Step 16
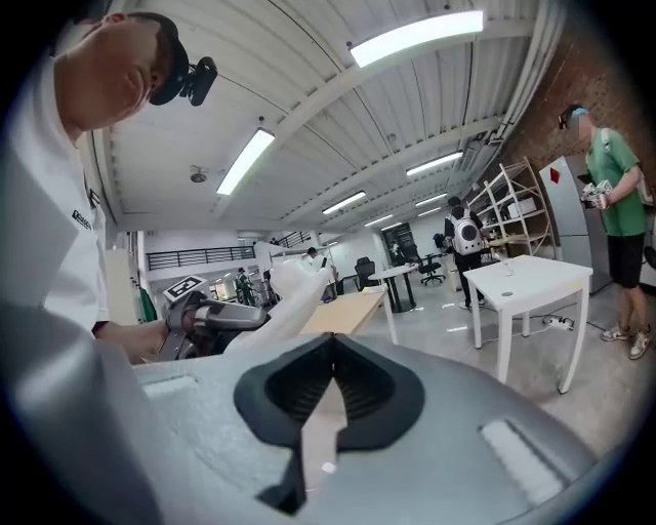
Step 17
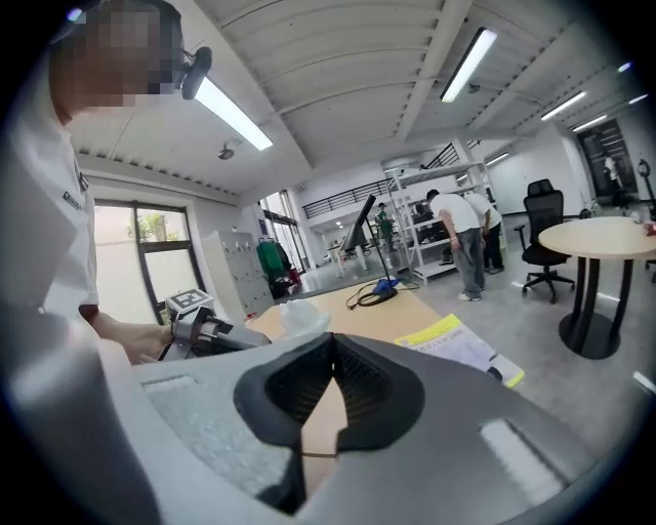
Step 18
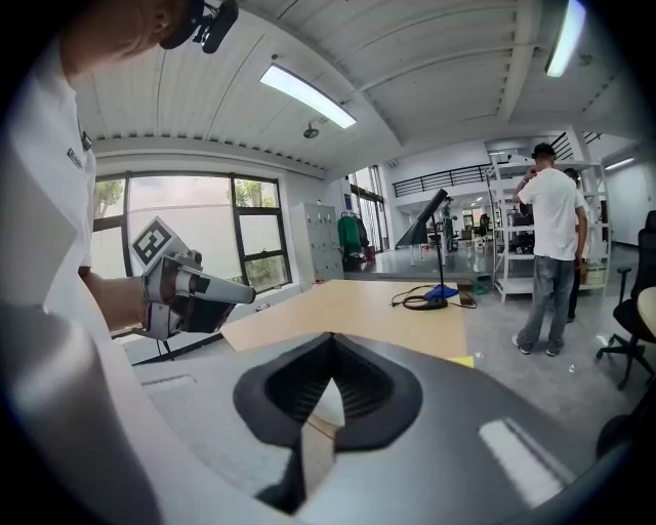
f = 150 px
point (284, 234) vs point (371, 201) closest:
point (284, 234)
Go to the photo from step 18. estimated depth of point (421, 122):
1.7 m
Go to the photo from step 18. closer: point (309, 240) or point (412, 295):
point (412, 295)
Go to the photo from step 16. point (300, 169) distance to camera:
2.3 m
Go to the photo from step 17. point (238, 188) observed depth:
2.7 m
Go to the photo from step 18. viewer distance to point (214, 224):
2.0 m
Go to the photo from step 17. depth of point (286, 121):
1.6 m
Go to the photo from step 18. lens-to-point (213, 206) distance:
2.0 m
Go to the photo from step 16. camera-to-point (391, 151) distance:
2.3 m
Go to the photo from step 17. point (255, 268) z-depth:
2.6 m
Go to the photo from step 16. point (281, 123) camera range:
1.3 m
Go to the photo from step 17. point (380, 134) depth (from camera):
2.3 m
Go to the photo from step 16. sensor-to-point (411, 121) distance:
1.6 m
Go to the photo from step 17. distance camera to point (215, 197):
2.3 m
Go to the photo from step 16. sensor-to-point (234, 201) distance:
2.5 m
